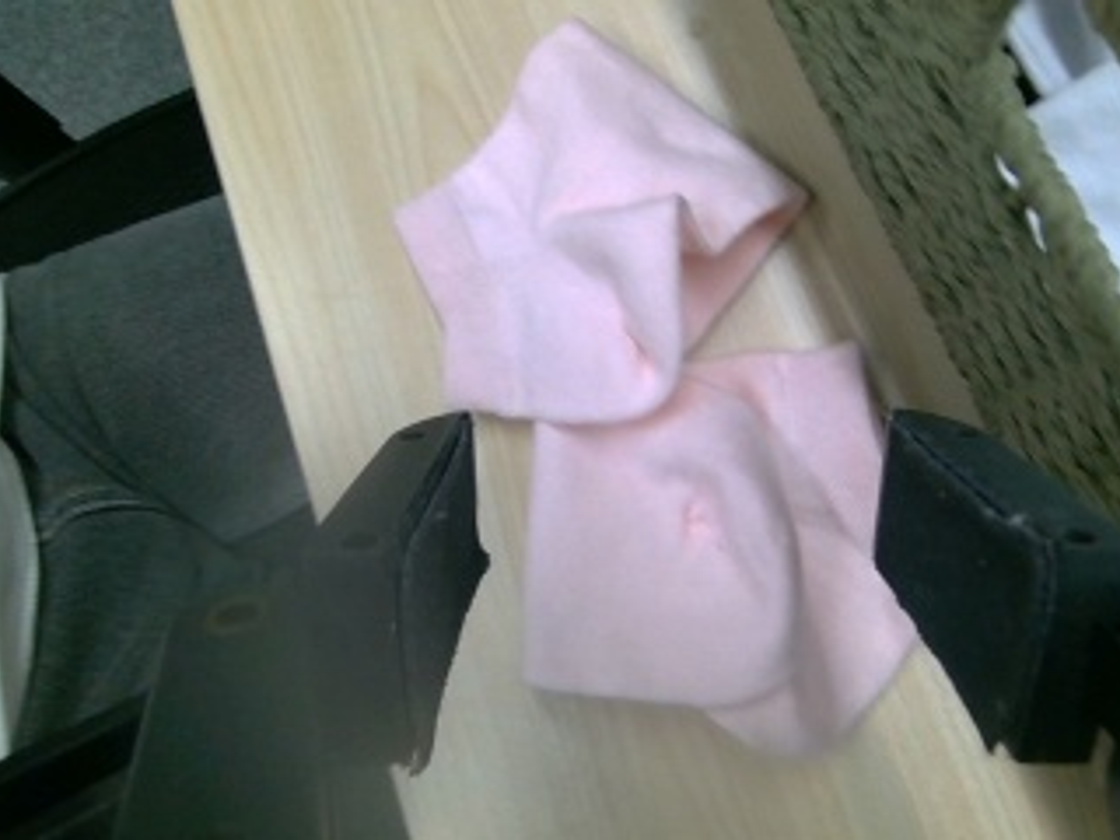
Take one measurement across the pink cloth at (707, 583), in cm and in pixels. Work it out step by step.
Real span ≈ 8.5 cm
Endpoints: (676, 393), (732, 731)
Apparent span = sqrt((732 - 676)^2 + (731 - 393)^2) = 343 px
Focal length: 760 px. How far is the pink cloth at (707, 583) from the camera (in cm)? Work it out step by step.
Depth = focal length * real span / apparent span = 760 * 8.5 / 343 = 18.8 cm
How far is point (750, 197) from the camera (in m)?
0.200
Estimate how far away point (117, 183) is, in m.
0.458
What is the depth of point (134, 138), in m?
0.456
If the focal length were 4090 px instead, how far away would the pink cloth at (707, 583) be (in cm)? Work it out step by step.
Depth = focal length * real span / apparent span = 4090 * 8.5 / 343 = 101.4 cm
